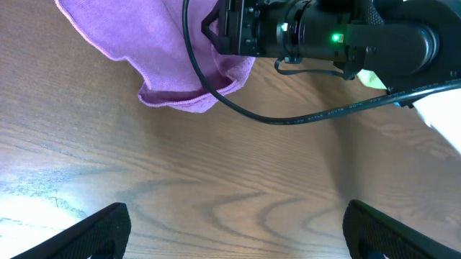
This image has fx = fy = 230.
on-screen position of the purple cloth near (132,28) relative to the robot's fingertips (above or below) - above
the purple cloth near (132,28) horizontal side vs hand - left
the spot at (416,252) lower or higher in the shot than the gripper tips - lower
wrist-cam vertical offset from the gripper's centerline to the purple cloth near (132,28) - up by 6 cm
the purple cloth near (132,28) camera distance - 30 cm
